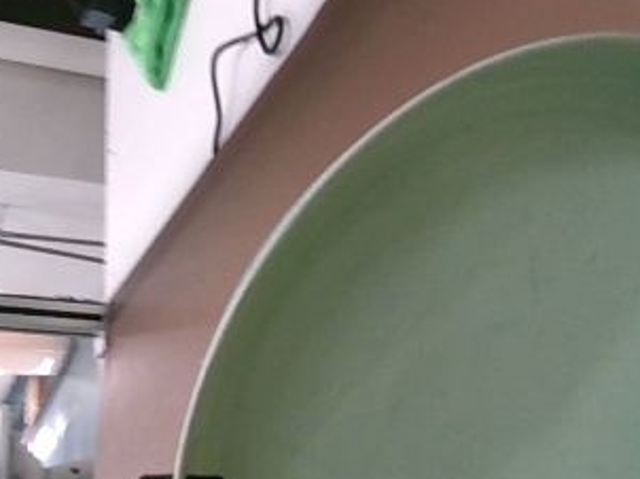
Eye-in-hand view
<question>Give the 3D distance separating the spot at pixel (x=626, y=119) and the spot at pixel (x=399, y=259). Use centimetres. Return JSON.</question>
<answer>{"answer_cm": 5.7}</answer>
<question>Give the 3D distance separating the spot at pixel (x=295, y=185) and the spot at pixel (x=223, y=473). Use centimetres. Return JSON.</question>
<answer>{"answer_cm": 47.6}</answer>
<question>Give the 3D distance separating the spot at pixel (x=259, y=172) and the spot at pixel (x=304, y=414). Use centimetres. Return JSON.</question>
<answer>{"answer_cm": 53.0}</answer>
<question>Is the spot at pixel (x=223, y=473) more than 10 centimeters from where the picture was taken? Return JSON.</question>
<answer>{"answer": true}</answer>
